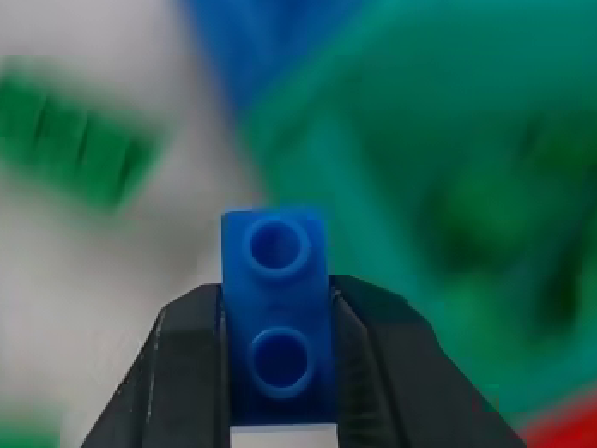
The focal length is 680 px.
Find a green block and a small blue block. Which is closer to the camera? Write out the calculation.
Green block: pixel (64, 136), depth ≈ 22.3 cm
Small blue block: pixel (277, 302), depth ≈ 9.3 cm
Compare the depths: 9.3 < 22.3
Closer to the camera: small blue block
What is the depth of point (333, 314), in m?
0.091
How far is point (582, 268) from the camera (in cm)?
23.4
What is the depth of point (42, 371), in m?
0.202
